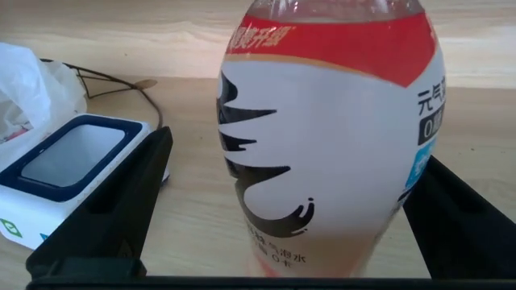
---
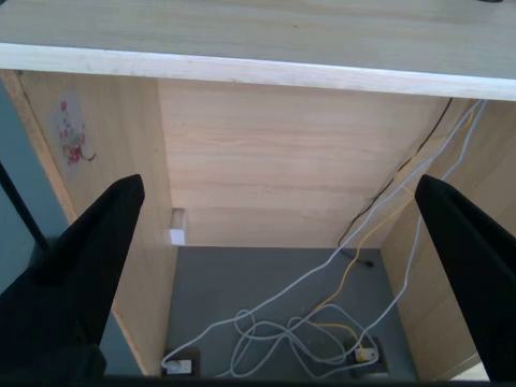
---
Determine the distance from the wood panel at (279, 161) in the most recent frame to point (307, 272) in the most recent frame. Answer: approx. 47.1 cm
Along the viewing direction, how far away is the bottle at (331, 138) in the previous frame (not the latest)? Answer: approx. 6.1 cm
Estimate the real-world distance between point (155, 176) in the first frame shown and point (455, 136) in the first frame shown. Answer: approx. 35.5 cm
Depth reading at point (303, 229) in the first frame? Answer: approx. 7.7 cm
